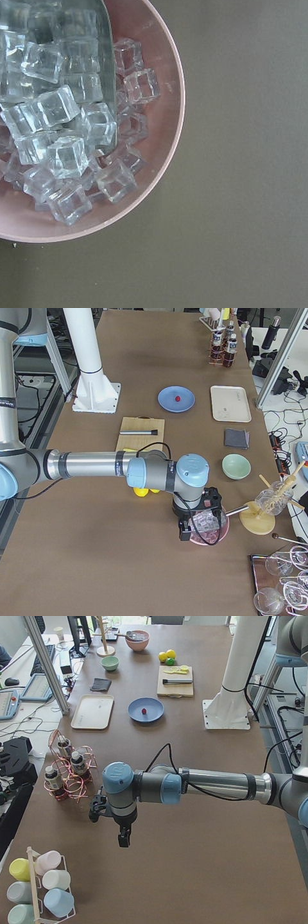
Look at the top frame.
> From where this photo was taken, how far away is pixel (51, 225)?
0.286 m
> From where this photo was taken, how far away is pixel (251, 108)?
0.380 m
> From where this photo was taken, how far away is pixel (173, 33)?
0.365 m
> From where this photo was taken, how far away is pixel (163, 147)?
0.288 m
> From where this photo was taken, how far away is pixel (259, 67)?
0.379 m
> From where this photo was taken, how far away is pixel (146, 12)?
0.269 m
